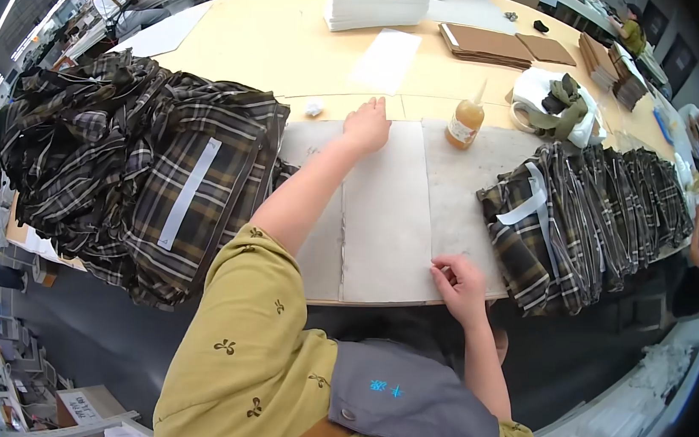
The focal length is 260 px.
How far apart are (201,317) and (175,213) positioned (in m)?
0.225

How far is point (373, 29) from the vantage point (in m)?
0.643

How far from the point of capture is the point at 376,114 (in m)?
0.435

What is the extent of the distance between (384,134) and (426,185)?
5.07 inches

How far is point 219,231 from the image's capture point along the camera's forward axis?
39.4 centimetres

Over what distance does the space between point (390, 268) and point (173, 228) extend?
355 mm

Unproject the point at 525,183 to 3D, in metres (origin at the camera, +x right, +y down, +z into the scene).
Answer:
(0.347, -0.066, 0.427)

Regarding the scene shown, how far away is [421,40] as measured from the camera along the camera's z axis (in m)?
0.620

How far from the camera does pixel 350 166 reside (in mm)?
389

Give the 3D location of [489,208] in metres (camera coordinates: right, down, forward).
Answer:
(0.258, -0.016, 0.434)

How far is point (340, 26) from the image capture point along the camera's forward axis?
0.630m

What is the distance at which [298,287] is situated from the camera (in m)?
0.298

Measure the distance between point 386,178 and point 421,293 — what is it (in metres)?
0.217

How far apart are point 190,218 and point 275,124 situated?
0.794 ft

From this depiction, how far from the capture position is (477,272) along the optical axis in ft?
1.260

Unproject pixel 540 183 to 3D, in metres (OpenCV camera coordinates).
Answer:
(0.375, -0.064, 0.409)

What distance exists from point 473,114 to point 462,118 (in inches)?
0.93

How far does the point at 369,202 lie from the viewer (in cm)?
47.3
